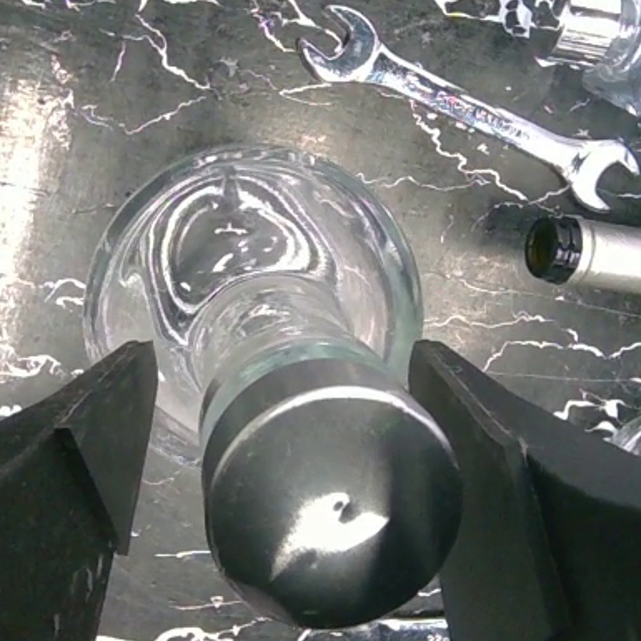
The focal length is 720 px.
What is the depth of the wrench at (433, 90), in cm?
34.2
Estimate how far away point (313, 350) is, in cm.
9.9
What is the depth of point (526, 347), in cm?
35.3
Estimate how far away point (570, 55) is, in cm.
30.3
